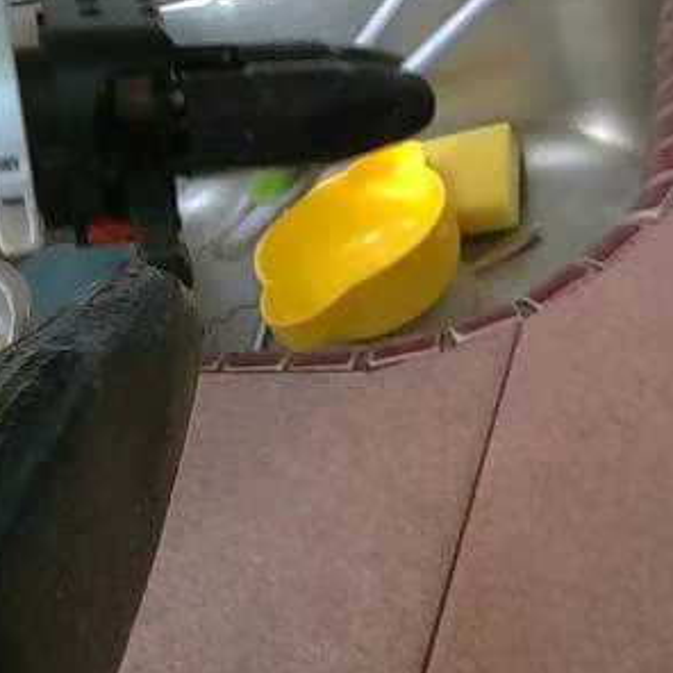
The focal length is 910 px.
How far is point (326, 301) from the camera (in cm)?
45.1
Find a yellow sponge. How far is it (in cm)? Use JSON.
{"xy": [478, 164], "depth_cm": 53.3}
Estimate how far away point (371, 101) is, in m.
0.26
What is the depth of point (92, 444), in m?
0.07
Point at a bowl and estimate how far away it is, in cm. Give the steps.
Pixel: (362, 255)
Edge pixels: (261, 314), (446, 202)
Size in the image = √((446 - 261)² + (314 - 202)²) = 216 px
Real size ≈ 10.7 cm
Depth = focal length · real size / size in the image = 910 · 10.7 / 216 = 45.1 cm
